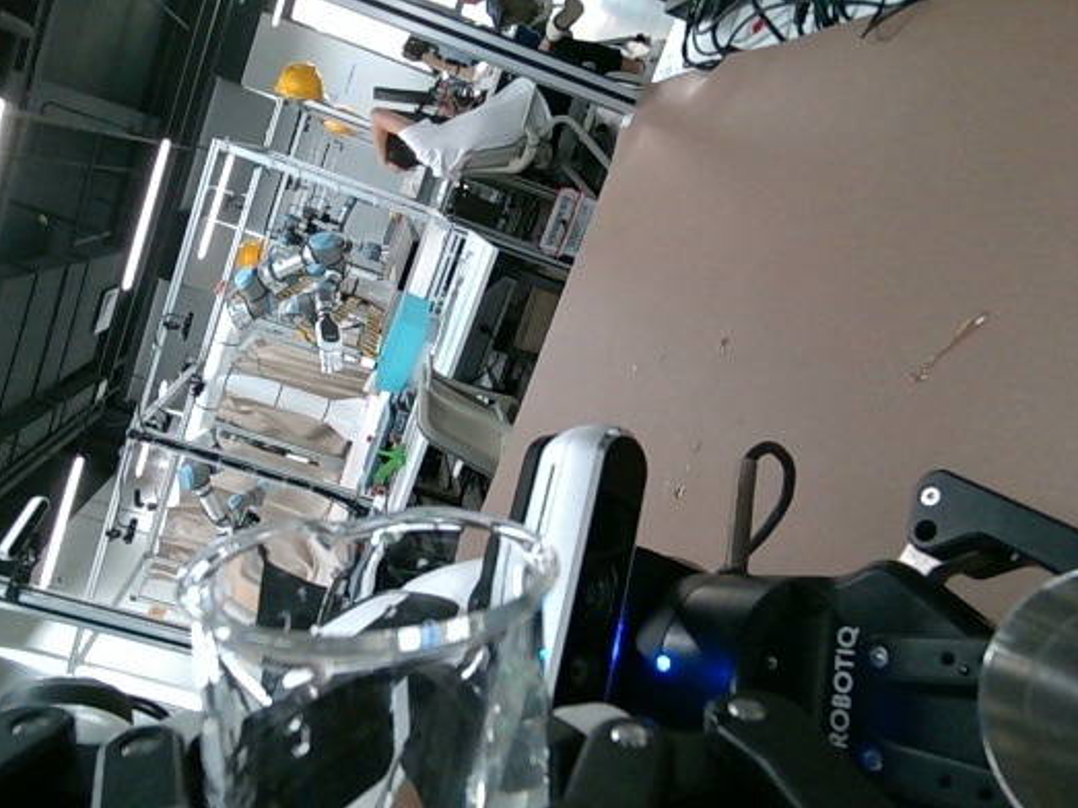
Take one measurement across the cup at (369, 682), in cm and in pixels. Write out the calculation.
Real size ~ 4.4 cm
Edge pixels: (198, 682), (543, 682)
Size in the image = 543 - 198 = 345 px
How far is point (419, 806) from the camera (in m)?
0.09
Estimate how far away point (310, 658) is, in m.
0.09
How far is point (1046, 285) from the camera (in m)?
0.43
